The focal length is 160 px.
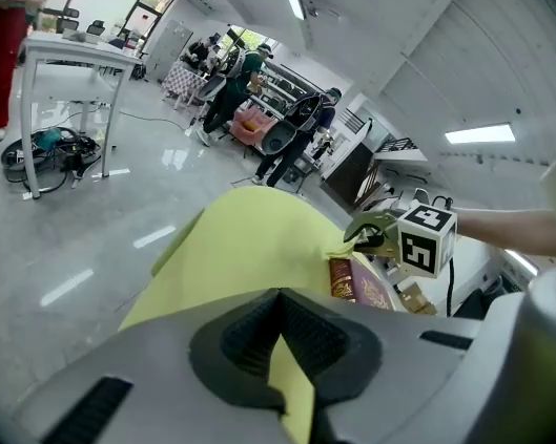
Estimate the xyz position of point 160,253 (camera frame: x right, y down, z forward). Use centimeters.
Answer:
(-71.4, 20.1, 83.1)

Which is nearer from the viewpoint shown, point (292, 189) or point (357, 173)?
point (292, 189)

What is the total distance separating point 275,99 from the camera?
108.26 inches

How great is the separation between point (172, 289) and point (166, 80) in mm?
3894

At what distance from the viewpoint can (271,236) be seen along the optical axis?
0.883 feet

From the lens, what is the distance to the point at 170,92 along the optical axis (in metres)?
2.288

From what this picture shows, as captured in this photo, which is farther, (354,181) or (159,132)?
(354,181)

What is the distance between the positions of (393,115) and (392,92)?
536mm

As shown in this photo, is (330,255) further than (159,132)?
No

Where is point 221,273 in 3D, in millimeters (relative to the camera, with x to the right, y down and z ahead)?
(-62, 57, 164)

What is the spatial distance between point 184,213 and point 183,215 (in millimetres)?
24

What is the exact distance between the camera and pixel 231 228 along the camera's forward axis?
22.0cm

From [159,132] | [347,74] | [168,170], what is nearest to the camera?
[168,170]

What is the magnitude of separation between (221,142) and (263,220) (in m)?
2.770

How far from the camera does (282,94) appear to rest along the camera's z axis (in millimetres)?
2683

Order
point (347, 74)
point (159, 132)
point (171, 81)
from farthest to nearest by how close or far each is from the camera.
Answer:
point (347, 74), point (171, 81), point (159, 132)

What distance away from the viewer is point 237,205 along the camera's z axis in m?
0.264

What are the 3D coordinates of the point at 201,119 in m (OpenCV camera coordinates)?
(-1.555, -2.068, 2.645)

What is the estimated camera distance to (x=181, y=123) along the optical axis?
2.054 metres

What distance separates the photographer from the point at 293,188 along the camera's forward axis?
3123 millimetres

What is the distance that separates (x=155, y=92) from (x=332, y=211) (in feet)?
16.049

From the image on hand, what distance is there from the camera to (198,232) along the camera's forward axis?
0.177 meters

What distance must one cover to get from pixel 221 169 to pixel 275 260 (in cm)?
194.4
